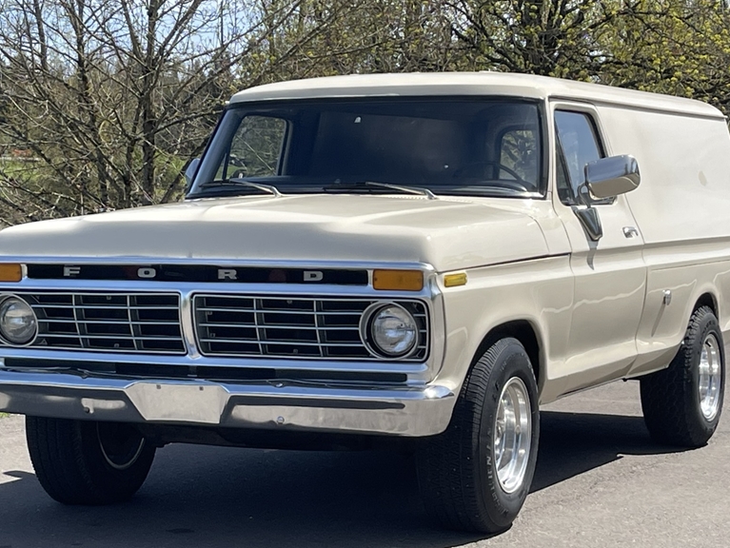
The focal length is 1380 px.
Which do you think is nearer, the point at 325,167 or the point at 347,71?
the point at 325,167

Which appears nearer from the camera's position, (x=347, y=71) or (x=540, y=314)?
(x=540, y=314)

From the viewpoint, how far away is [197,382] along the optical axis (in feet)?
18.7

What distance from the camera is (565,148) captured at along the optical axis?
24.0 ft

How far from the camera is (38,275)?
6114mm

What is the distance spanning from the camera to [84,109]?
49.3 ft

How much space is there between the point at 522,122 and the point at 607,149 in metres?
0.96

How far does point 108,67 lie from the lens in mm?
15163

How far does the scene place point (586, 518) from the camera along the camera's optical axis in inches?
255

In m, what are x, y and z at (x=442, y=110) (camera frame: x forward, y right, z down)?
(7.17, 0.40, -0.85)

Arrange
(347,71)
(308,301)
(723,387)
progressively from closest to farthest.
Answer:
(308,301) → (723,387) → (347,71)

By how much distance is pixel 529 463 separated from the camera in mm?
6368

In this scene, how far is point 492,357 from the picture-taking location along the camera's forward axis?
595 centimetres

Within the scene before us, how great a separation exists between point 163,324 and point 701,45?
19.3m

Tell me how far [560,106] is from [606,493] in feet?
6.75

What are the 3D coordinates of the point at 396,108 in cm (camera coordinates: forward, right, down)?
(725, 17, -87)

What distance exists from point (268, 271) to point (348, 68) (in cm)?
1120

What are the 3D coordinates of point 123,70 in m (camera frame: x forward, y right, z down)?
(15.15, -2.66, -2.24)

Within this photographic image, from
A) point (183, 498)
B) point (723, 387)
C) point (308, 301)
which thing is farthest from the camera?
point (723, 387)

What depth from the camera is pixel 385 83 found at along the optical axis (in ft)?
24.4

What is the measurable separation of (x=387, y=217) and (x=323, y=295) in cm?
54

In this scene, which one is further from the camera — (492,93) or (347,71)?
(347,71)

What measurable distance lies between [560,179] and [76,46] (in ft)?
28.8
